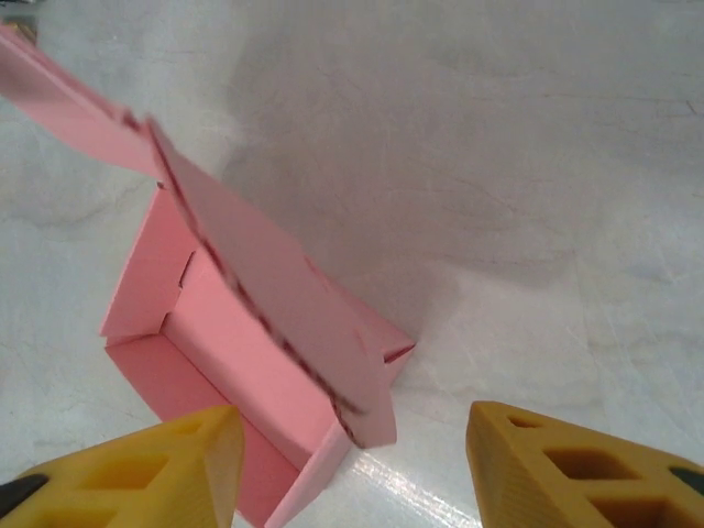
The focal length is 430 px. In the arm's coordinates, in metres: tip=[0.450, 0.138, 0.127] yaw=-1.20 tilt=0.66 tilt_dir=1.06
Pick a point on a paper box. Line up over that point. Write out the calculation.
Paper box: at (223, 316)
Where the gripper would land: (463, 349)
Offset right in the picture ≈ -0.143 m
Offset up in the picture ≈ 0.012 m
Picture right, in the arm's axes = (cos(yaw), sin(yaw)) = (cos(-1.20), sin(-1.20)) = (0.362, -0.932)
Picture up, in the arm's axes = (-sin(yaw), cos(yaw)) = (0.932, 0.362)
Move = offset right * picture right + offset up * picture up = -0.143 * (0.362, -0.932) + 0.012 * (0.932, 0.362) = (-0.041, 0.138) m
New position = tip + move = (0.450, 0.138) + (-0.041, 0.138) = (0.409, 0.276) m
Length of the move = sqrt((-0.041)^2 + 0.138^2) = 0.144 m
Lined up already (within 0.02 m)? 0.144 >= 0.02, so no
